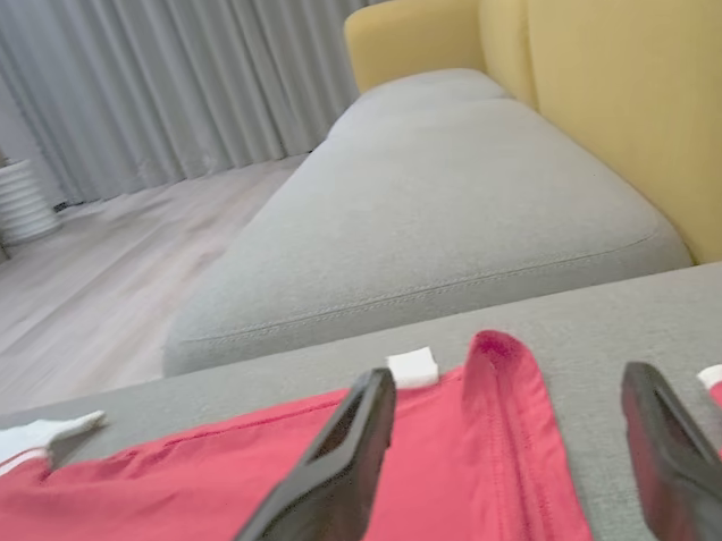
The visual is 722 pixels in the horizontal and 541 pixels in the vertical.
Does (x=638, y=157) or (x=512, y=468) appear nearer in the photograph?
(x=512, y=468)

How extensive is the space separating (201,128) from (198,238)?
1.57m

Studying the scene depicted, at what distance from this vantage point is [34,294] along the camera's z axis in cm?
228.5

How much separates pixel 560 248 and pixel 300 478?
1.590 ft

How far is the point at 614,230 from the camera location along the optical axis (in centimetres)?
52.4

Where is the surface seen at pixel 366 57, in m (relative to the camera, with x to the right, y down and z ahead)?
(0.039, -0.960, 2.729)

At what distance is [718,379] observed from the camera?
20.5 cm

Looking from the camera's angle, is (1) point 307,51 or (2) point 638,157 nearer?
(2) point 638,157

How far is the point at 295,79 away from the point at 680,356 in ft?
11.71

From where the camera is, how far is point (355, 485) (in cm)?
8.3

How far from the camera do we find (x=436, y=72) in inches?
102.47

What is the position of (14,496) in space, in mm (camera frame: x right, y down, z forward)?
(-162, 108, 295)

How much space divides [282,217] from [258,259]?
136mm

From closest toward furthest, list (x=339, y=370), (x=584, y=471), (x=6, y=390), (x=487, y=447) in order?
(x=584, y=471) < (x=487, y=447) < (x=339, y=370) < (x=6, y=390)

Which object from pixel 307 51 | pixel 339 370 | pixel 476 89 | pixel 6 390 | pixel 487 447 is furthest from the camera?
pixel 307 51

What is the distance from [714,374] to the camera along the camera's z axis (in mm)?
208

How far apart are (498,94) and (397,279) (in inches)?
47.70

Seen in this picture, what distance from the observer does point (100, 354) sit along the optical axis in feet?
5.11

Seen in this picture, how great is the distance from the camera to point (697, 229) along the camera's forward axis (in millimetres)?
518

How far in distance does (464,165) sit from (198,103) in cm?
321.0

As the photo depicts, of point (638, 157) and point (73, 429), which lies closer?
point (73, 429)

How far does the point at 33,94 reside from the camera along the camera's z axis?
379.0cm

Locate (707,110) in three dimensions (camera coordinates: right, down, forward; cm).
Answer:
(31.4, -15.2, 47.6)
